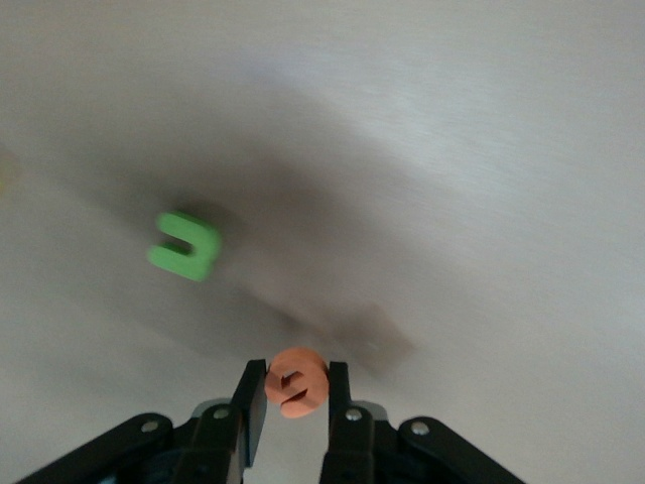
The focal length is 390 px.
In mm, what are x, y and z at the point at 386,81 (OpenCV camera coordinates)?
(23, -62, 149)

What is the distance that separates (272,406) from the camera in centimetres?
18.1

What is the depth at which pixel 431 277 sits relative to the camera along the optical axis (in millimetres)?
166

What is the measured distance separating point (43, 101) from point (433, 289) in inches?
6.96

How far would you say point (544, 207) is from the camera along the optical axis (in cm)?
15.8

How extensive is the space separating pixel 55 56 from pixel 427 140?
14.8cm

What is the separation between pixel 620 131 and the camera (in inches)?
5.93

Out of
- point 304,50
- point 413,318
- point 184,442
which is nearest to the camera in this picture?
point 184,442

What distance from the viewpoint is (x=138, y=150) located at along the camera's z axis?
157 millimetres

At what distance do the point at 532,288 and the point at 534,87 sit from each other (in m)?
0.082

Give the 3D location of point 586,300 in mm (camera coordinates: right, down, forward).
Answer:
(112, 25, 167)

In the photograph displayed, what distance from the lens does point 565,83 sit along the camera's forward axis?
14.7cm

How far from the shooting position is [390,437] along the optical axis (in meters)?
0.113

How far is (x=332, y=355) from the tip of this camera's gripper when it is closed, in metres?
0.021

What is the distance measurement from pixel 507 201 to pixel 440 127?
0.041m

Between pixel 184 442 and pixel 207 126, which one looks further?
pixel 207 126

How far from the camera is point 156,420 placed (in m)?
0.112

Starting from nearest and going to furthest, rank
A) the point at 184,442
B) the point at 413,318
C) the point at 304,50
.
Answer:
the point at 184,442 < the point at 304,50 < the point at 413,318

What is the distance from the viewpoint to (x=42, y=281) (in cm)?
17.2

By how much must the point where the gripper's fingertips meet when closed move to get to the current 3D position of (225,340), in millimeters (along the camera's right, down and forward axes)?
(-34, -16, 12)

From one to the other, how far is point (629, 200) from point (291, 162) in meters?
0.137

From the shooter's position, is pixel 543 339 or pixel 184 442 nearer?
pixel 184 442

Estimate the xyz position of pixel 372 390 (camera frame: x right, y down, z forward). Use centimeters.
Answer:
(2.2, 6.8, 17.9)

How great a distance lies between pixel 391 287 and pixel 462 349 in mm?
43

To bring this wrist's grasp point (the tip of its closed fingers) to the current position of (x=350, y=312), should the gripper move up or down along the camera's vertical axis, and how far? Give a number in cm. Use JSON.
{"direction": "up", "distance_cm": 3.0}

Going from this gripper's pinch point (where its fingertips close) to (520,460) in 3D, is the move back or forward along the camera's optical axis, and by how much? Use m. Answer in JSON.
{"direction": "forward", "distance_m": 0.022}

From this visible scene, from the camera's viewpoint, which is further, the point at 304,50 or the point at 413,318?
the point at 413,318
